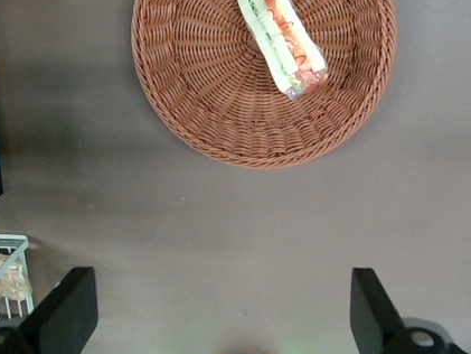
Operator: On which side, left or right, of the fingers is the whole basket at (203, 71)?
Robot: Left.
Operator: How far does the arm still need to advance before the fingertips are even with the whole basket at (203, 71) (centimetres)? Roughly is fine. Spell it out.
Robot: Thirty-nine centimetres.
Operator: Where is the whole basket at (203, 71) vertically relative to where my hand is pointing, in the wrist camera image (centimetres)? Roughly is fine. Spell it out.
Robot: Seven centimetres up.
